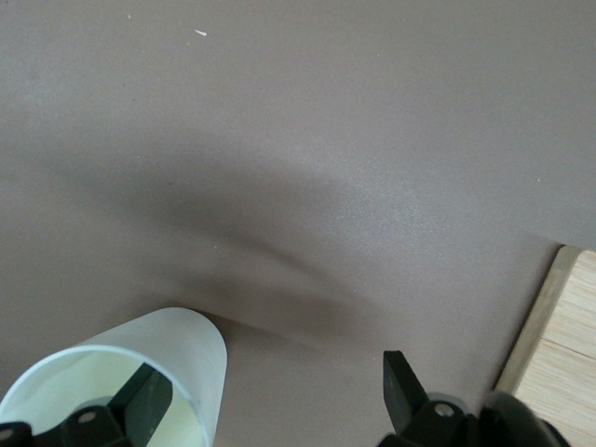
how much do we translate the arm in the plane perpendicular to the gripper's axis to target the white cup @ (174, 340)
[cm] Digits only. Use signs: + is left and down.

4.1, -1.4

